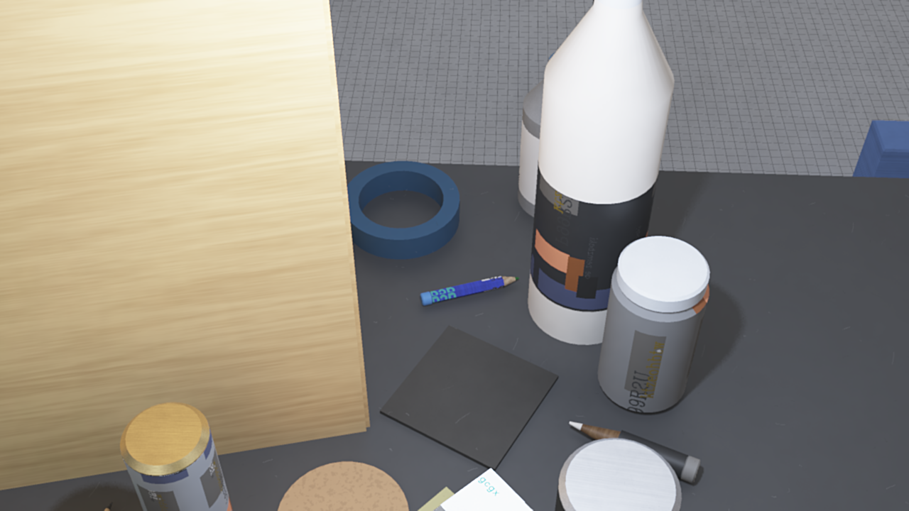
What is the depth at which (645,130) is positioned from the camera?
709 mm

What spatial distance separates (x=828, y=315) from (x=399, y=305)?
1.170 feet

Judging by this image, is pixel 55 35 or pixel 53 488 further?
pixel 53 488

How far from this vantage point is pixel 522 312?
0.88 m

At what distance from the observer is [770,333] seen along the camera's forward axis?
868 millimetres

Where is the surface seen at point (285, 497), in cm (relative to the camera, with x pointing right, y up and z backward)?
(-12.0, -17.2, -75.5)

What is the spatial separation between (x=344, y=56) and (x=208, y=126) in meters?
2.20

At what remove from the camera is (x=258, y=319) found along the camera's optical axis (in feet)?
2.27

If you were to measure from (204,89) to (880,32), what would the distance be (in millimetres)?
2621

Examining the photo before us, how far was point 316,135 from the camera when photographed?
0.59 metres

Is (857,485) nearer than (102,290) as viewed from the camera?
No

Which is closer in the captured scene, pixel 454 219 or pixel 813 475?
pixel 813 475

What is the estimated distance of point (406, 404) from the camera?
2.666ft

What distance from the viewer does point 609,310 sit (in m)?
0.77

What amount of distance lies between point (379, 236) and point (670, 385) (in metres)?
0.28

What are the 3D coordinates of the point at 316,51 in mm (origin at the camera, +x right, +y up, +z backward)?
(-72, 107, -555)

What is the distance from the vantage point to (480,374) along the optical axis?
83.3 centimetres

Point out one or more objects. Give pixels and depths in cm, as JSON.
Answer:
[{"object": "jar", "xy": [652, 323], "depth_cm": 73.3}]
